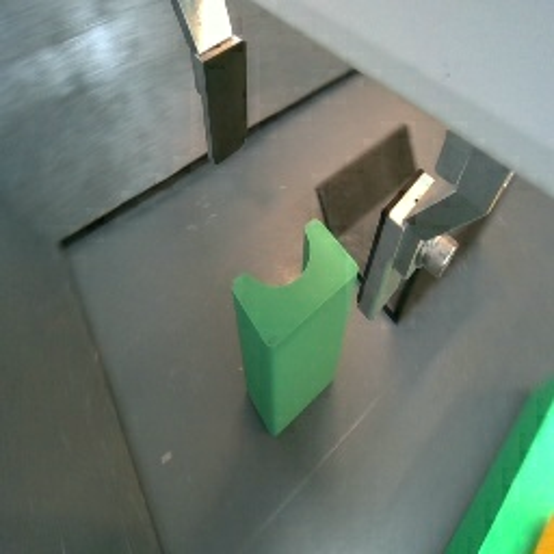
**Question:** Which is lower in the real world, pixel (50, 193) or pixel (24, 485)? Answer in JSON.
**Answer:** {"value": "pixel (50, 193)"}

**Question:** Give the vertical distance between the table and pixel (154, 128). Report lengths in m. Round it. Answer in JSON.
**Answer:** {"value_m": 0.04}

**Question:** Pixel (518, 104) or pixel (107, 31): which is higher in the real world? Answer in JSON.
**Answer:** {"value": "pixel (518, 104)"}

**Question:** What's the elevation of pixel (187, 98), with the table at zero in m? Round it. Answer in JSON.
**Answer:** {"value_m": 0.04}

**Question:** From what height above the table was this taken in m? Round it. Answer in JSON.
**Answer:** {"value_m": 0.24}

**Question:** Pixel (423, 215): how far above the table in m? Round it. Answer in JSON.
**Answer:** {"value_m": 0.17}

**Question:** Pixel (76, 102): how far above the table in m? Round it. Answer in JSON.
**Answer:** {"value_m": 0.07}

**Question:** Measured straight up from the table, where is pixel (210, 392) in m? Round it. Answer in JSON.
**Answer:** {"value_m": 0.00}

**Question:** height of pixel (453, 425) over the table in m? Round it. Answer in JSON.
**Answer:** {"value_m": 0.00}

